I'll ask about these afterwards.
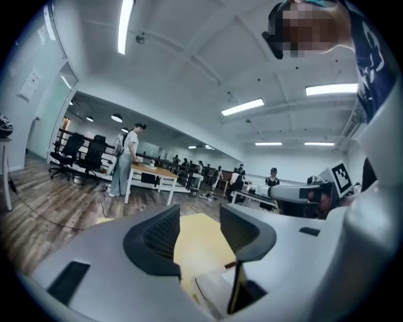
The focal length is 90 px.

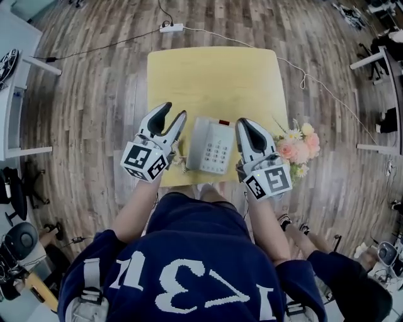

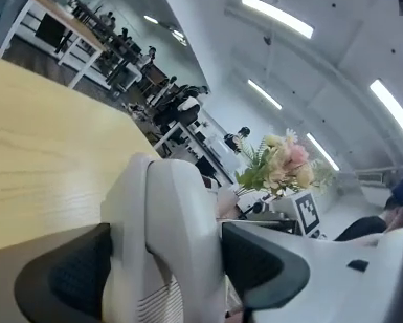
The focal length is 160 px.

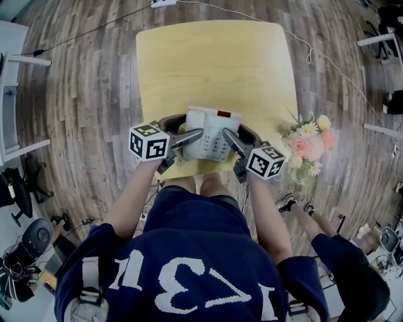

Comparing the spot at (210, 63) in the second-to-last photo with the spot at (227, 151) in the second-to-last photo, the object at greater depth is the spot at (210, 63) in the second-to-last photo.
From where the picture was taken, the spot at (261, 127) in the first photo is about 3.87 m away.
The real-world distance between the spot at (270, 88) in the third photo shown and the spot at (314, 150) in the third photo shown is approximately 2.41 m.
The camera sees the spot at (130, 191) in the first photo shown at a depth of 2.04 m.
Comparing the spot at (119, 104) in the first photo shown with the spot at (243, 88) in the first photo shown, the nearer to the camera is the spot at (119, 104) in the first photo shown.
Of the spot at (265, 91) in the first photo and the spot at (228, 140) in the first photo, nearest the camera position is the spot at (265, 91) in the first photo.
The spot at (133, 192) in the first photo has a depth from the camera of 2.07 m.
